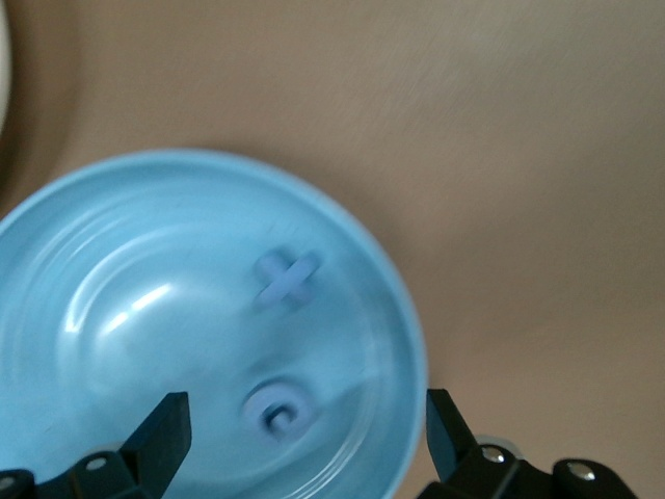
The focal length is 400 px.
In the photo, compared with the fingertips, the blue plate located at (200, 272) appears higher.
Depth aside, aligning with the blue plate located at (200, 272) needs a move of 5 cm to the left and 5 cm up.
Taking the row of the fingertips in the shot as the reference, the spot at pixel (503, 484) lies below it.
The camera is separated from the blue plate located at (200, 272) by 18 cm.
